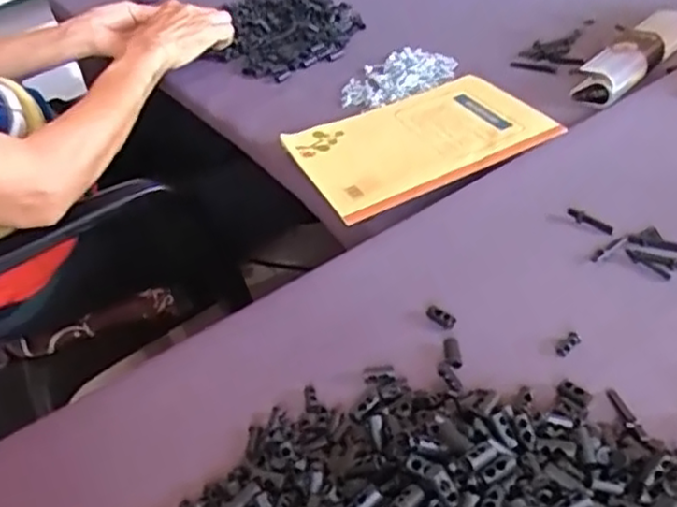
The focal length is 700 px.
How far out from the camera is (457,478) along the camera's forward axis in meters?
0.327

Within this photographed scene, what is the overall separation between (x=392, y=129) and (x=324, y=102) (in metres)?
0.185

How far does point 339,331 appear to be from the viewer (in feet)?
1.417

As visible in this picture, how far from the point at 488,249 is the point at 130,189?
37.3 cm

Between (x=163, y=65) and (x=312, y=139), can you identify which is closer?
(x=312, y=139)

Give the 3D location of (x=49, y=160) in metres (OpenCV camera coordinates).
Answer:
(-0.256, -0.082, 0.617)

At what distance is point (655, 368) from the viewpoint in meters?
0.399

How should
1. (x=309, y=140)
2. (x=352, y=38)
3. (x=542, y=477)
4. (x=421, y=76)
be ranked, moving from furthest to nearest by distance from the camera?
(x=352, y=38) > (x=421, y=76) > (x=309, y=140) > (x=542, y=477)

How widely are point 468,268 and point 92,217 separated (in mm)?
374

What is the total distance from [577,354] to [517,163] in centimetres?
20.0

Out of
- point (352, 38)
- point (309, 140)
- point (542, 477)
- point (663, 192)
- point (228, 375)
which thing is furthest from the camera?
point (352, 38)

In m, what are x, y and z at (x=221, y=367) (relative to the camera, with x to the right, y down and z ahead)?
(-0.071, 0.069, 0.427)

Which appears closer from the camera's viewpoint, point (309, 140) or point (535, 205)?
point (535, 205)

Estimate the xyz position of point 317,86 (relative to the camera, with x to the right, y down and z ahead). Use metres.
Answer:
(-0.024, -0.191, 0.794)

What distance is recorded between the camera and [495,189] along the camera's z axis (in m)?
0.539

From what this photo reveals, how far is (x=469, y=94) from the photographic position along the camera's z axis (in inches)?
26.11

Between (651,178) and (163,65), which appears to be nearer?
(651,178)

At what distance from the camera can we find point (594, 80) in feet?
2.102

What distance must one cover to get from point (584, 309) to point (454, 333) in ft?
0.276

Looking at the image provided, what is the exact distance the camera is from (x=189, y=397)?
41.9 cm

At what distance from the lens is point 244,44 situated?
82.6 cm

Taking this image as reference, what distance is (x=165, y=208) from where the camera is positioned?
70.8 cm

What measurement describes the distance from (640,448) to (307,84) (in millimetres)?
561
